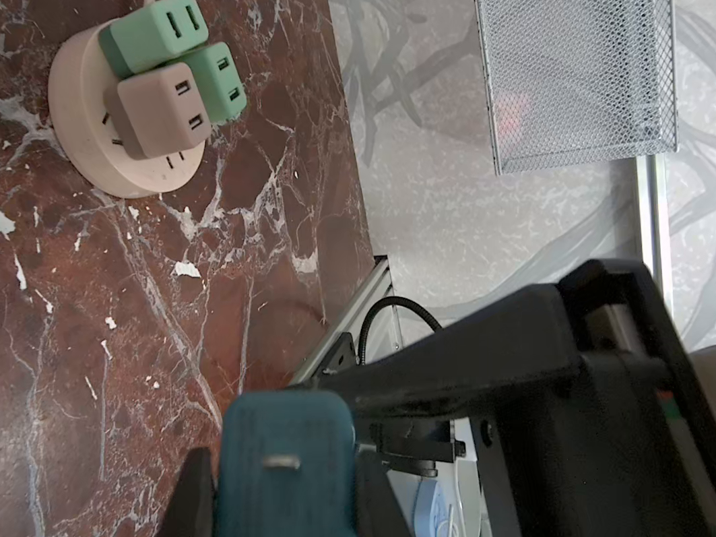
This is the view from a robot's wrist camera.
Is the surface at (346, 14) more remote from the camera than the surface at (281, 328)? Yes.
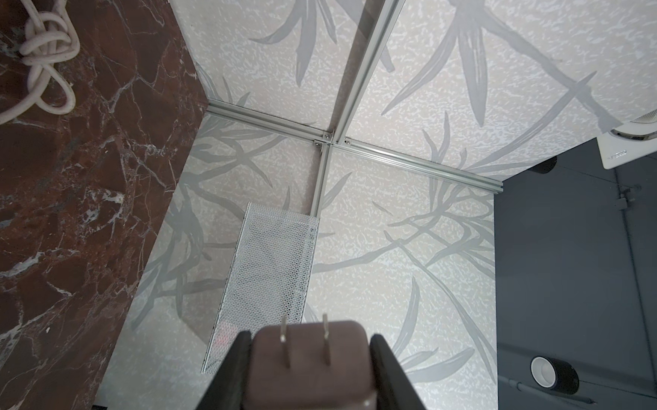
Is the surface at (182, 398) more remote from the camera than the surface at (76, 183)? Yes.
